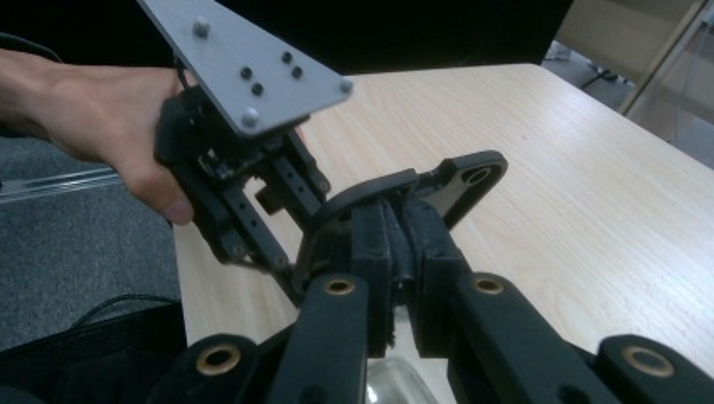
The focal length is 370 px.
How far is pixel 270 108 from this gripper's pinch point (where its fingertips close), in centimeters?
7.5

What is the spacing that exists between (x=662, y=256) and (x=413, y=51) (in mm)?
787

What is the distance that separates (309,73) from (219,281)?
0.160 meters

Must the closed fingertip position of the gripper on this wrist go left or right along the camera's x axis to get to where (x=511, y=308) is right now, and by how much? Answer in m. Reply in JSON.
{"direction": "right", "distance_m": 0.018}

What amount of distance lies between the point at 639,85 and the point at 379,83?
1.287m

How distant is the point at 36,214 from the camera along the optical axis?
1038 mm

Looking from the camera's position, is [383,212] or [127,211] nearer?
[383,212]

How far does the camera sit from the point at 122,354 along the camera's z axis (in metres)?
0.322

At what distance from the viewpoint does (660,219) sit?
351mm

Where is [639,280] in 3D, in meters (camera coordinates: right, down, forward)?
(0.229, 0.064, 0.294)

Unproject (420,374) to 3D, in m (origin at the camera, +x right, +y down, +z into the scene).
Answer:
(0.039, 0.105, 0.221)

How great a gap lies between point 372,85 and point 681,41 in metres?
1.284

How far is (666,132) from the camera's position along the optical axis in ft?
4.231

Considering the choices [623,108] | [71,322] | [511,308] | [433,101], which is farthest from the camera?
[623,108]

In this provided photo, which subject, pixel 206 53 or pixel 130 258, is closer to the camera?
pixel 206 53

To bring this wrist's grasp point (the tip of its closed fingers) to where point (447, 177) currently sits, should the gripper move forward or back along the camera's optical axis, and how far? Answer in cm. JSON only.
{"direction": "forward", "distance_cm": 3.2}

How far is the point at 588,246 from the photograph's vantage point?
31.4cm

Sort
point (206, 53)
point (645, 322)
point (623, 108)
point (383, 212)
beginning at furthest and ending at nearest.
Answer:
point (623, 108), point (645, 322), point (206, 53), point (383, 212)

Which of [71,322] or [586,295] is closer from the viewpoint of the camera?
[586,295]

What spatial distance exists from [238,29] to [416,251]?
0.122 meters

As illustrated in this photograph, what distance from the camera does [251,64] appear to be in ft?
0.491

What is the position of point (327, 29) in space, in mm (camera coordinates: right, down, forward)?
(-66, -394, 834)

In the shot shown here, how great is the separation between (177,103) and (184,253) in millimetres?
134

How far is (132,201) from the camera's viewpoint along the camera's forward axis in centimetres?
111.5

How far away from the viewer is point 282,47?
0.160m

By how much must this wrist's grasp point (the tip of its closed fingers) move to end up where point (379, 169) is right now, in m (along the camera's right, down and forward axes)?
(0.014, -0.038, 0.245)

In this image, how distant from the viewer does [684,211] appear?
0.365 metres
